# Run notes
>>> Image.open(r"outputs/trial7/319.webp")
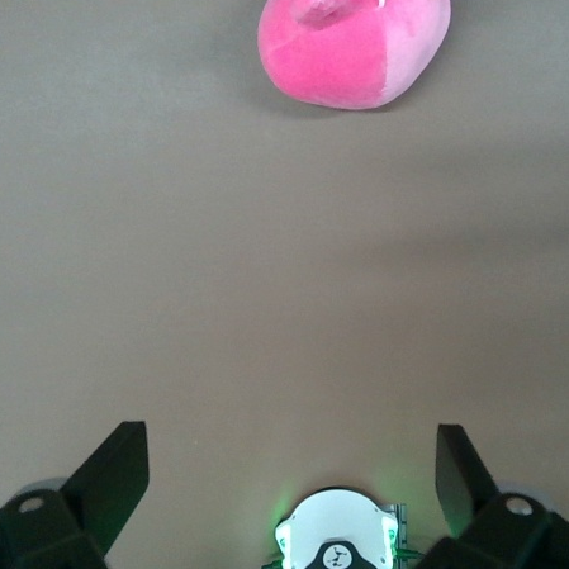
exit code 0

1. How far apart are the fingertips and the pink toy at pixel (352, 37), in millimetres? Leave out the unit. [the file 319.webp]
337
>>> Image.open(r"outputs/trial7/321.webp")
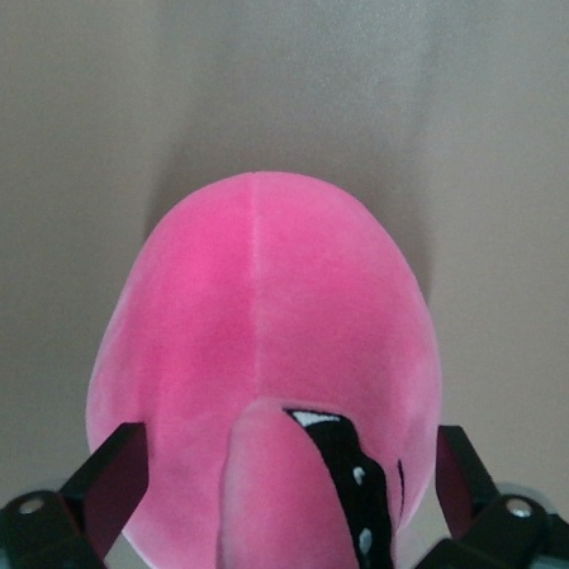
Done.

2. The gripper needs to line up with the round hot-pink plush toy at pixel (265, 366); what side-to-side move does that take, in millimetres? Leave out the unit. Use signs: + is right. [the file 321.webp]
-7
